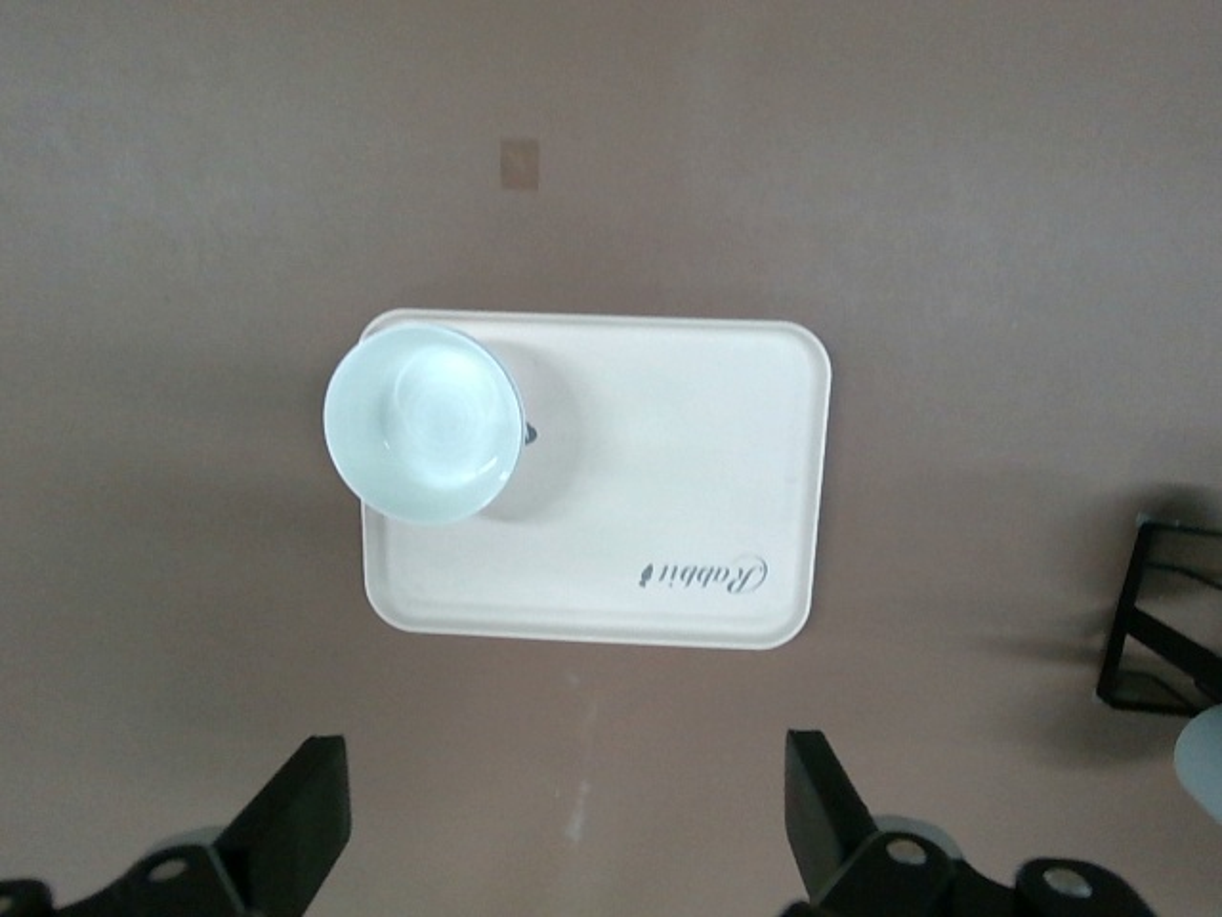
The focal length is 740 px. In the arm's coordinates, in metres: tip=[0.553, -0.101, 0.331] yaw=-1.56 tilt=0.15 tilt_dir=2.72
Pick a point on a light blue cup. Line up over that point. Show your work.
Light blue cup: pixel (422, 409)
Going straight down, the gripper lands at: (632, 448)
Error right in the picture: about -0.134 m
Error up in the picture: about 0.030 m
Picture right, in the arm's axes = (cos(yaw), sin(yaw)) = (cos(-1.56), sin(-1.56)) = (0.011, -1.000)
Picture up, in the arm's axes = (-sin(yaw), cos(yaw)) = (1.000, 0.011)
Move = error right * picture right + error up * picture up = -0.134 * (0.011, -1.000) + 0.030 * (1.000, 0.011) = (0.029, 0.134) m
Goal = tip + move = (0.553, -0.101) + (0.029, 0.134) = (0.582, 0.033) m
Distance to move = sqrt(0.029^2 + 0.134^2) = 0.137 m
Lined up before moving (within 0.02 m)? 0.137 >= 0.02, so no
